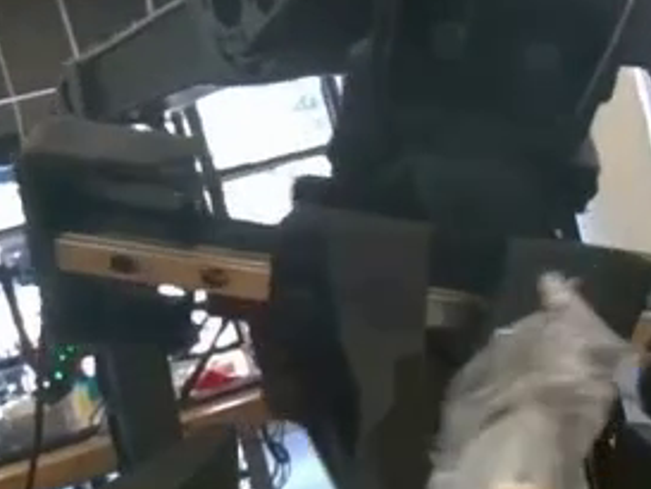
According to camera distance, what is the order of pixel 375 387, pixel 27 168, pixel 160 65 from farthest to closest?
1. pixel 160 65
2. pixel 27 168
3. pixel 375 387

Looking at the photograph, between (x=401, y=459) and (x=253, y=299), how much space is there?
0.194 ft

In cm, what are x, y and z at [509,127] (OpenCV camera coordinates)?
(4.1, -2.6, 17.4)

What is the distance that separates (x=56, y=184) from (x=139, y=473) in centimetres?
10.1

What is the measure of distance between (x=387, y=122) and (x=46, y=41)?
178.95 inches

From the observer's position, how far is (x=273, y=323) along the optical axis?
0.538 feet

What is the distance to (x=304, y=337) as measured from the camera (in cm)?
16.0

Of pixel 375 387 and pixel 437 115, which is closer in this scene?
pixel 375 387

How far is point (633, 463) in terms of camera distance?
0.096 metres

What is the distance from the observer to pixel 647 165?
4083 mm

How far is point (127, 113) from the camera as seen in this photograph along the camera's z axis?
15.15 inches

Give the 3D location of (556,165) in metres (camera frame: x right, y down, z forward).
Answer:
(0.052, -0.017, 0.173)

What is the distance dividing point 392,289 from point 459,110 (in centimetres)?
5.0

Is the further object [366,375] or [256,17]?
[256,17]

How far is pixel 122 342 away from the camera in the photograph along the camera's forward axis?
191 mm

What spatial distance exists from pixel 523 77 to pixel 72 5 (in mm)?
4615

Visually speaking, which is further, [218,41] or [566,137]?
[218,41]

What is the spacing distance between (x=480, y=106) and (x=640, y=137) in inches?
168.55

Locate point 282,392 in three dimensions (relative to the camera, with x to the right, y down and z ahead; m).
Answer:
(-0.009, 0.033, 0.169)

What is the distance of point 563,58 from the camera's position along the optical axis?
160 millimetres

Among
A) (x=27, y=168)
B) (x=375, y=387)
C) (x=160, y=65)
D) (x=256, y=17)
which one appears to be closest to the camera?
(x=375, y=387)

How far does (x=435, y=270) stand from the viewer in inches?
6.51

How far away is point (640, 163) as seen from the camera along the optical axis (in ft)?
13.384
